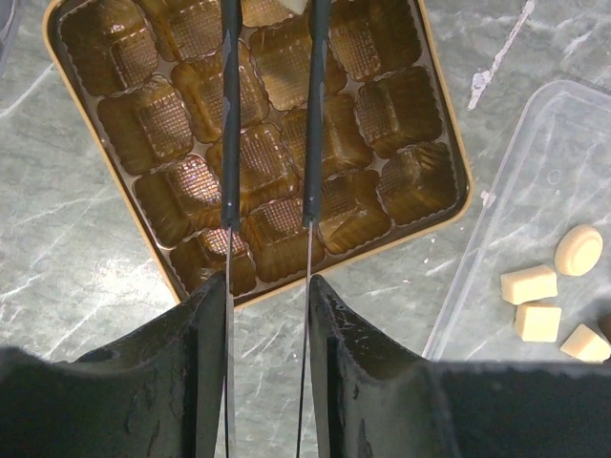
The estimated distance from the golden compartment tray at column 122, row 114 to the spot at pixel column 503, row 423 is 235mm.
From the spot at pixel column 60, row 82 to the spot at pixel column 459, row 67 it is 255mm.
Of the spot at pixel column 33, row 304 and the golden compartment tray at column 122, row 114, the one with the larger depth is the spot at pixel column 33, row 304.
